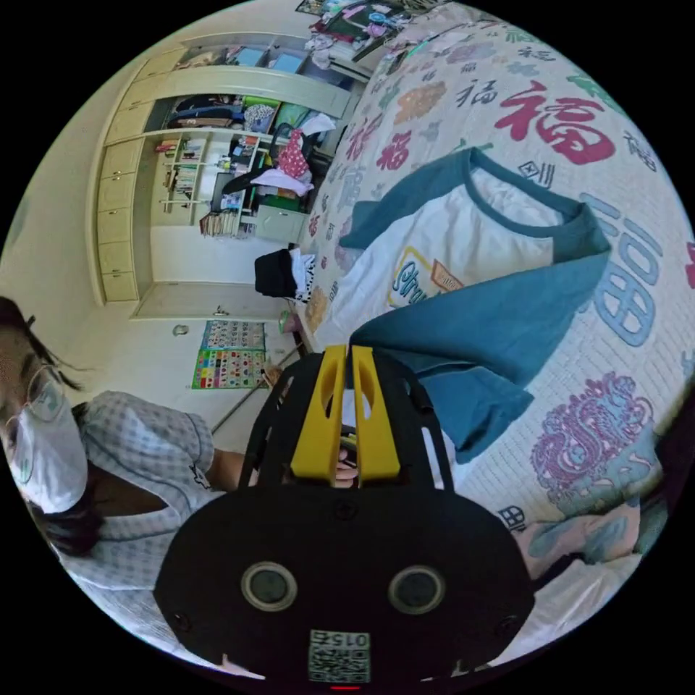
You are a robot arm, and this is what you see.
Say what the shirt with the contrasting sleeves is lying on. a patterned bedspread
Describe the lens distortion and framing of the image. It is a circular fisheye view with strongly curved edges and black corners.
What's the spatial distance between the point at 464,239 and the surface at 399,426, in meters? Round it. 0.26
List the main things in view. gripper, shirt, bed, masked person, shelves, cabinets, wall charts, books, clothes
